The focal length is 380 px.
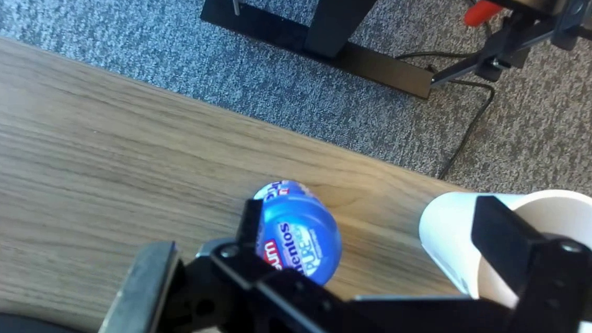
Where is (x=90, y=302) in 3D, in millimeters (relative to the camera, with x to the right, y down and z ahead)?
(-158, 105, 296)

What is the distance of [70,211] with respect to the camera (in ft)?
0.956

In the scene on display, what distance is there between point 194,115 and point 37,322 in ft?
0.631

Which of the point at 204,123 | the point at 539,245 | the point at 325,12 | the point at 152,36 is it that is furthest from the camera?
the point at 152,36

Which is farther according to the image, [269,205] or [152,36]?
[152,36]

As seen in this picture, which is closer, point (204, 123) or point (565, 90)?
point (204, 123)

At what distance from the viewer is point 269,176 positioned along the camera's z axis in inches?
11.69

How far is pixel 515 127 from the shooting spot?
1057 millimetres

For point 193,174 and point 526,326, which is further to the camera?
point 193,174

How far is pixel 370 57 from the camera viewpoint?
0.956 metres

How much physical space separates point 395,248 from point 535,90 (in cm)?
99.0

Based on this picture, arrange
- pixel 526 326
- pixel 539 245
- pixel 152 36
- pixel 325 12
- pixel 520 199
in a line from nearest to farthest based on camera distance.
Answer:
pixel 526 326 < pixel 539 245 < pixel 520 199 < pixel 325 12 < pixel 152 36

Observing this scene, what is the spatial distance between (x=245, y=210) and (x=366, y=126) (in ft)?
3.038

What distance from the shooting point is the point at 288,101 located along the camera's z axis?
1024 mm

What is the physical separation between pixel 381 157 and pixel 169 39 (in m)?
0.640

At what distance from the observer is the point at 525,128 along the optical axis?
41.65 inches

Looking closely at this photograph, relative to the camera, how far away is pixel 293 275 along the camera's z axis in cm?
9.6

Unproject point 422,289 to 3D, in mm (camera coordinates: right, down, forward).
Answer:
(103, 99, 307)

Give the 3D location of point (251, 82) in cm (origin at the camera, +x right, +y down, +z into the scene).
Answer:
(-11.9, -22.1, 101.8)

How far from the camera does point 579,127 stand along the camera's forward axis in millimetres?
1065

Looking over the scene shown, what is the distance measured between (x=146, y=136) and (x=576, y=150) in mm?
1188

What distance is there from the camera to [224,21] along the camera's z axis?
0.932 metres

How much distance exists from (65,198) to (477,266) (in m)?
0.286
